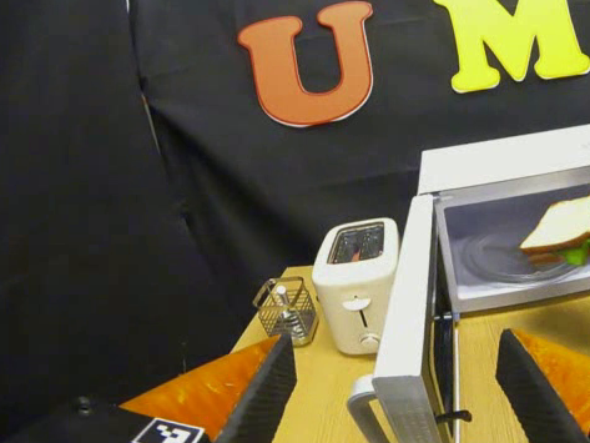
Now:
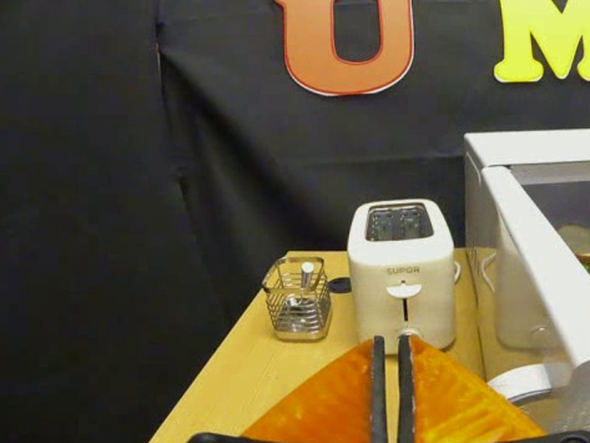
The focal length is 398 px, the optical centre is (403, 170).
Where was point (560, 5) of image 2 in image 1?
[511, 8]
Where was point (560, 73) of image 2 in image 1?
[518, 75]
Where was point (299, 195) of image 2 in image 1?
[290, 218]
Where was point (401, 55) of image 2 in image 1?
[361, 80]
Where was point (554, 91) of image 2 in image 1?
[514, 94]
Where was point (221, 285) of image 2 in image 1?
[233, 303]
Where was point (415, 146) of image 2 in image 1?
[388, 163]
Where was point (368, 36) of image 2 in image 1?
[329, 67]
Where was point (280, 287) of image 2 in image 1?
[270, 305]
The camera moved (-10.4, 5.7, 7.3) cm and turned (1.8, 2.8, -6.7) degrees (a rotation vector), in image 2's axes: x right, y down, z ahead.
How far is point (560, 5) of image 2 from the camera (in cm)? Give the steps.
In image 1: (511, 8)
Lens distortion: too large to triangulate
Depth ≈ 79.5 cm
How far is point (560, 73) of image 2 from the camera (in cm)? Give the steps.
In image 1: (518, 75)
Lens distortion: too large to triangulate
Depth ≈ 82.2 cm
